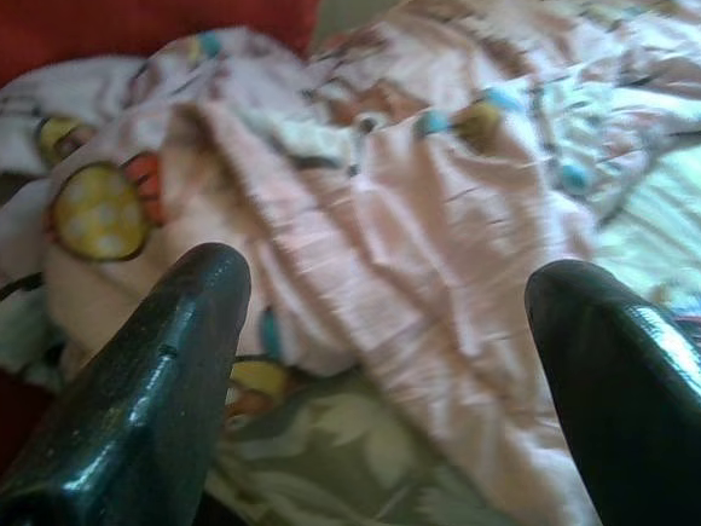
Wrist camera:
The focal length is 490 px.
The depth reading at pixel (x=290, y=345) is 30 cm.
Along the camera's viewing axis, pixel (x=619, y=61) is 63 cm out.
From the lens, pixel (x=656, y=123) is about 54 cm away.
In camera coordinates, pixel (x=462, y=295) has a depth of 33 cm.
